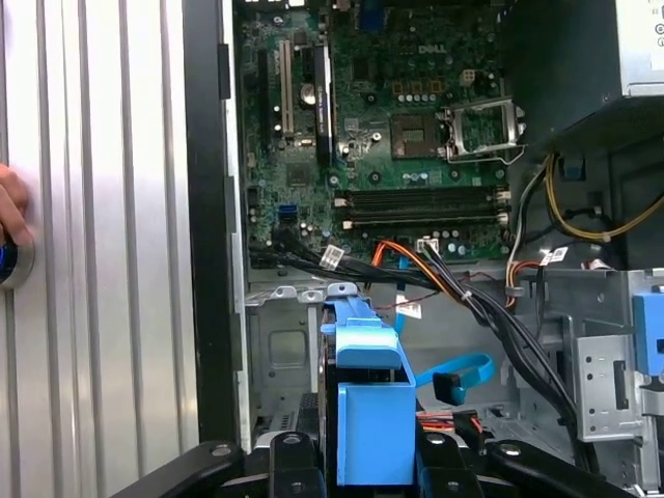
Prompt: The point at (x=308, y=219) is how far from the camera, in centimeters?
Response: Approximately 38.1 centimeters.

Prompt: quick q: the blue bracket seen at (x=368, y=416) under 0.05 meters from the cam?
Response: No

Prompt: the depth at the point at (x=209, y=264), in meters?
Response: The point at (x=209, y=264) sits about 0.222 meters away.

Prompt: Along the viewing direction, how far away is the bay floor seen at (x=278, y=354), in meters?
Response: The depth is 0.391 meters.

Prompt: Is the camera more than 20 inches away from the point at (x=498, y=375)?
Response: No

